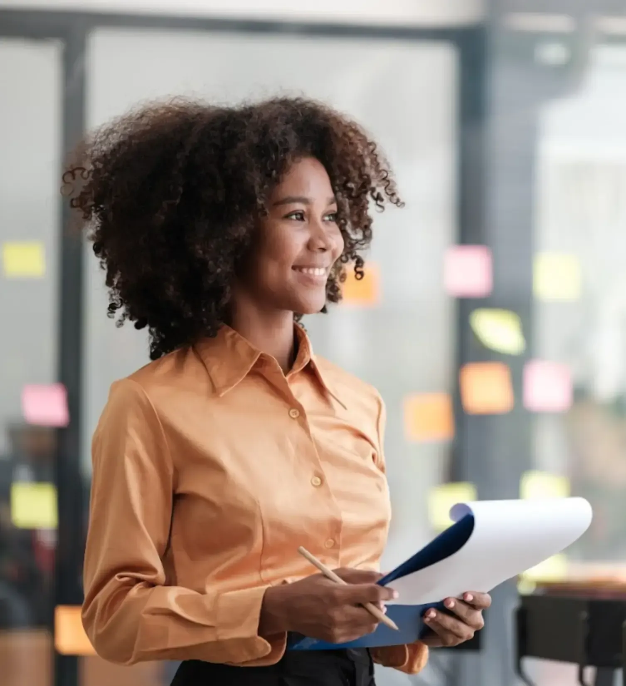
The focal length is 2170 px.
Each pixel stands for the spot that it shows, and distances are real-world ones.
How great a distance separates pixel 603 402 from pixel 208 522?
5111 millimetres

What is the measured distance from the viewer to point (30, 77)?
7.32 metres

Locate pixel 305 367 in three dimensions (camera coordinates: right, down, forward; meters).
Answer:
(-0.01, 0.04, 3.42)

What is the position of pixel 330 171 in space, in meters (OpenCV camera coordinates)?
(0.03, -0.28, 3.51)

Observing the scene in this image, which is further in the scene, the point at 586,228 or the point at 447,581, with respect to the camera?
the point at 586,228

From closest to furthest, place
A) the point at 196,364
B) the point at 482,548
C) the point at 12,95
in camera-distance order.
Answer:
1. the point at 482,548
2. the point at 196,364
3. the point at 12,95

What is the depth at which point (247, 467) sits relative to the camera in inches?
119

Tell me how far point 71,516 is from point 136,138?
4.06 m

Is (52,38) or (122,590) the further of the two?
(52,38)

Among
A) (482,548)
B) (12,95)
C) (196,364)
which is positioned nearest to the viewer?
(482,548)

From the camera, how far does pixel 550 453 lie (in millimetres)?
7820

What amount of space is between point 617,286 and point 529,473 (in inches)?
31.4

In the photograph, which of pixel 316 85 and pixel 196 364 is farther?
pixel 316 85

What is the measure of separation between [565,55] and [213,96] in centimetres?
167

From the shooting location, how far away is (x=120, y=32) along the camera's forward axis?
292 inches

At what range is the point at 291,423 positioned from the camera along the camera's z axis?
126 inches

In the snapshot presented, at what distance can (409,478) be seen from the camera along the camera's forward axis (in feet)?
25.0

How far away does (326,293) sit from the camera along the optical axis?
3809 millimetres

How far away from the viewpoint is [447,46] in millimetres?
7800

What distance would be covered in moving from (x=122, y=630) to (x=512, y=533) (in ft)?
1.78

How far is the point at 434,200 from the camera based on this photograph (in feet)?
25.4

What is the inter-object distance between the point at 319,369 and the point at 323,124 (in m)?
0.40

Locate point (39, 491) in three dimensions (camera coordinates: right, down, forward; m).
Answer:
(-0.92, 0.50, 7.28)
